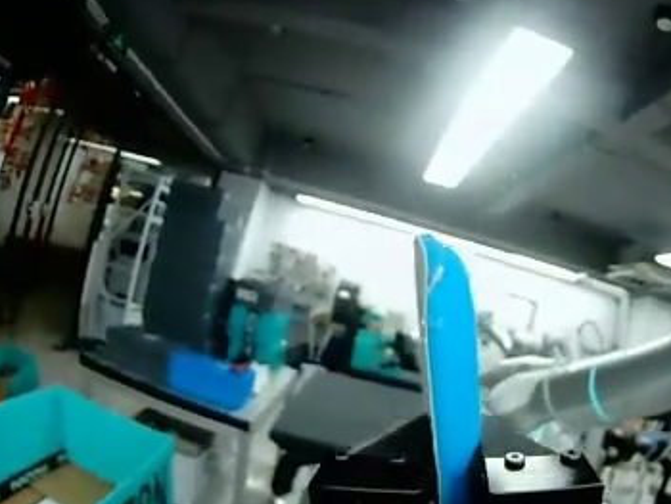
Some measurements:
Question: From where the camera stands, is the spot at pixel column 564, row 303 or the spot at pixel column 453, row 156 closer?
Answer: Out of the spot at pixel column 564, row 303 and the spot at pixel column 453, row 156, closest to the camera is the spot at pixel column 453, row 156.

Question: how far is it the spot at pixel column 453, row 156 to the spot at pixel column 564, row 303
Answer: A straight line from the spot at pixel column 453, row 156 to the spot at pixel column 564, row 303 would be 8.5 ft long.

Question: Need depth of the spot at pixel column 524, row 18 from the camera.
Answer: The camera sees the spot at pixel column 524, row 18 at a depth of 6.1 ft.

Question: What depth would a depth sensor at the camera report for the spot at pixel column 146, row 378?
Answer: From the lens, the spot at pixel column 146, row 378 is about 4.6 ft away.

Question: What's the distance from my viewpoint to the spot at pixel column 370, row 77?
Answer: Relative to the camera, the spot at pixel column 370, row 77 sits at a depth of 10.0 ft.

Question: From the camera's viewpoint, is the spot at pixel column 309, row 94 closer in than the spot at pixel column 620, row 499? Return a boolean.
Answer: False

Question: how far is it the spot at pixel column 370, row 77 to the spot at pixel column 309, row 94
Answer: Between the spot at pixel column 370, row 77 and the spot at pixel column 309, row 94, the distance is 2.7 ft.

